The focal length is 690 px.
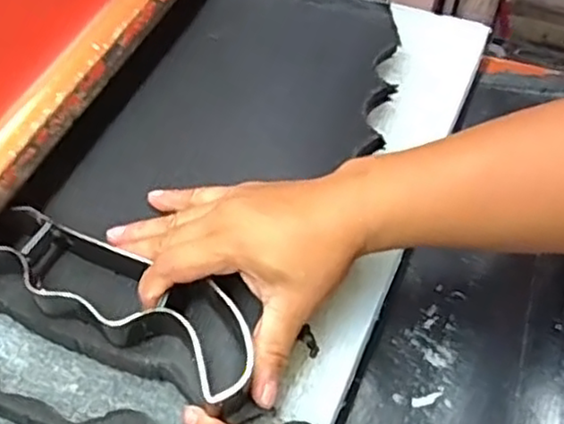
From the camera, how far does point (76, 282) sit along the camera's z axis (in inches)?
17.12

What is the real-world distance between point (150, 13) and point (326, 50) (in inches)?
6.27

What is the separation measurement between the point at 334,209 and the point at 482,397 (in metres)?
0.162

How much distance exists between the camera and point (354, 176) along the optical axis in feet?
1.350

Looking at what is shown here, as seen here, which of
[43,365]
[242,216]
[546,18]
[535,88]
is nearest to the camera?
[242,216]

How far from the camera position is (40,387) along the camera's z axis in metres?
0.425

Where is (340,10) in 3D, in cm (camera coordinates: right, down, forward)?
(5.0, -17.2, 58.6)

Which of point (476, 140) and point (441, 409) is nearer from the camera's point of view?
point (476, 140)

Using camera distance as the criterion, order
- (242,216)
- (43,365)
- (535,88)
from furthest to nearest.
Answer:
(535,88) > (43,365) > (242,216)

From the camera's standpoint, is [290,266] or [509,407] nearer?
[290,266]

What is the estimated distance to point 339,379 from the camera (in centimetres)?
43.5

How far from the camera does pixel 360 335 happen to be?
44.8 centimetres

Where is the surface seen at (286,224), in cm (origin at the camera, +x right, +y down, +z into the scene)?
(0.2, 0.7, 39.3)

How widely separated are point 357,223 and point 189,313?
122 mm

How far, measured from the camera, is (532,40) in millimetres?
2157

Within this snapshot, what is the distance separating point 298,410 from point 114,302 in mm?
129

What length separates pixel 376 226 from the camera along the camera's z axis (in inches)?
15.82

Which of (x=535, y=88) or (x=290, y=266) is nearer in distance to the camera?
(x=290, y=266)

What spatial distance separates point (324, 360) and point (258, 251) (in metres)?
0.094

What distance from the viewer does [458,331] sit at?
49.0 cm

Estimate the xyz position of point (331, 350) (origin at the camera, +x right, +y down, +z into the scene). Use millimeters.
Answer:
(30, 86, 444)

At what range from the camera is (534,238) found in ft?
1.339

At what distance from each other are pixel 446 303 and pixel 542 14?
72.04 inches
